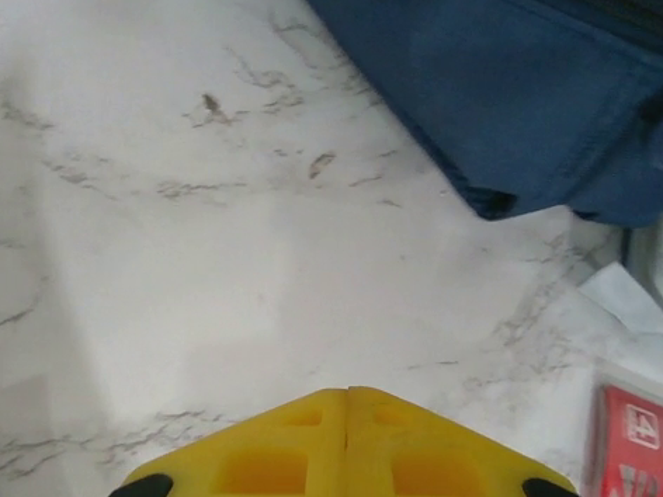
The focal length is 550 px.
Length of the straight line joining pixel <2, 79> and pixel <211, 149>, in centimetres? No need to be exact. -> 7 cm.
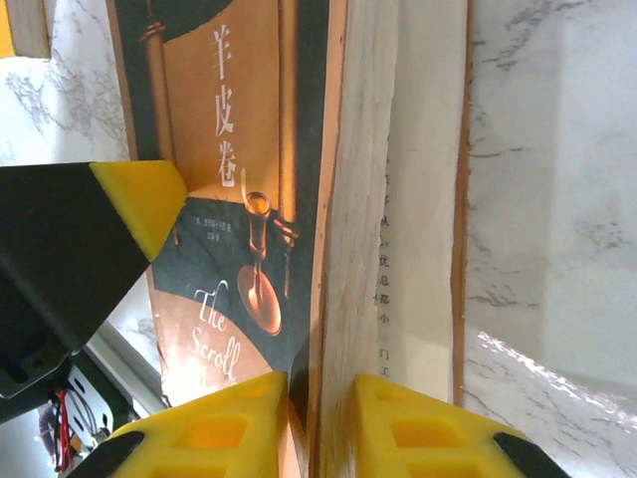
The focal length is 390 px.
Length of the straight line joining pixel <148, 184> and pixel <327, 182>, in centimetres? No need to be exact. -> 7 cm.
